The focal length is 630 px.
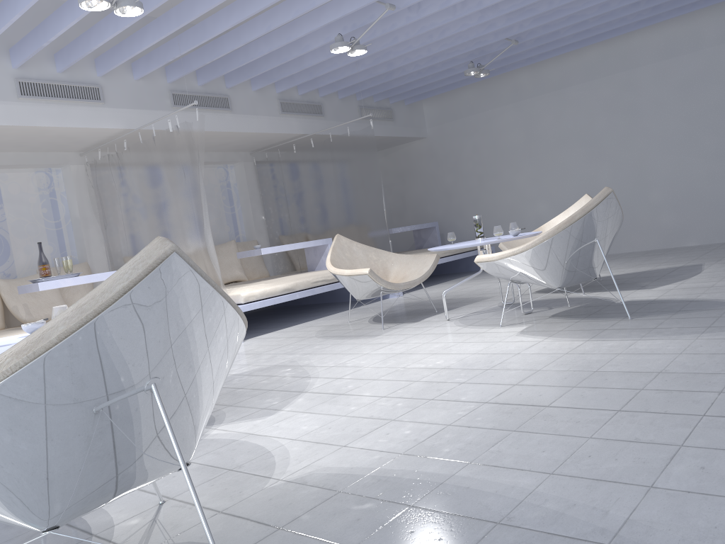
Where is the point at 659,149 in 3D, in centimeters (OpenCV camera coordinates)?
(344, -142, 727)

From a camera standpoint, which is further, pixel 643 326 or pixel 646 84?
pixel 646 84

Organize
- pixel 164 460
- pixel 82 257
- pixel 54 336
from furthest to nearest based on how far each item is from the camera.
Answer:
pixel 82 257, pixel 164 460, pixel 54 336

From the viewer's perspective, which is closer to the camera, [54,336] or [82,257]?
[54,336]

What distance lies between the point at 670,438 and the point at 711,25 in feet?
21.6

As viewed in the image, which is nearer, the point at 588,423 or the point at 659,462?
the point at 659,462

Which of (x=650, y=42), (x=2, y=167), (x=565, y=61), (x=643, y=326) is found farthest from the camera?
(x=565, y=61)

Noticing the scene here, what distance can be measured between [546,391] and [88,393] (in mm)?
1751

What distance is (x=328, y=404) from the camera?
2.73 meters

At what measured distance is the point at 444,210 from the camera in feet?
30.4

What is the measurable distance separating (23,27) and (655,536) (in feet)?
18.4

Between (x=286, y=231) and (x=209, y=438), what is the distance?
17.7ft

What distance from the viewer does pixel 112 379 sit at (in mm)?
1202

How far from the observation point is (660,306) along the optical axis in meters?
3.78

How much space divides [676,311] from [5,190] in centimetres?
579

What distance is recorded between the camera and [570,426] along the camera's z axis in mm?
1984

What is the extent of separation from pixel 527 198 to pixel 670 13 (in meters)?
2.71

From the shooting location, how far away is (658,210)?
738cm

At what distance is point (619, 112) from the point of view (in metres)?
7.50

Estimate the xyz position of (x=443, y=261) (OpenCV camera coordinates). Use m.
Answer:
(0.96, -0.13, 7.47)

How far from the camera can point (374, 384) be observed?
2.96 meters

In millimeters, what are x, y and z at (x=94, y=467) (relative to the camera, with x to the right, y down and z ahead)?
(-542, 396, 1270)

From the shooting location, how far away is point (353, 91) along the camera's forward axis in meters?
7.69
